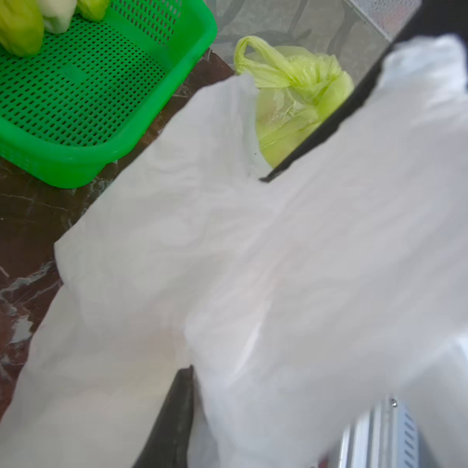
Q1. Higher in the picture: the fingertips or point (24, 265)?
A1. point (24, 265)

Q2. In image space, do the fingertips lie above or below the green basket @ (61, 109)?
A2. below

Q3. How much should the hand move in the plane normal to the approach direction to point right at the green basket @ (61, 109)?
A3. left 18.0 cm, then up 6.9 cm

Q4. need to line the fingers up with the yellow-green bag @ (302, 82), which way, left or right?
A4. right

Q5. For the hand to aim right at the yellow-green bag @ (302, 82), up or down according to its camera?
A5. up

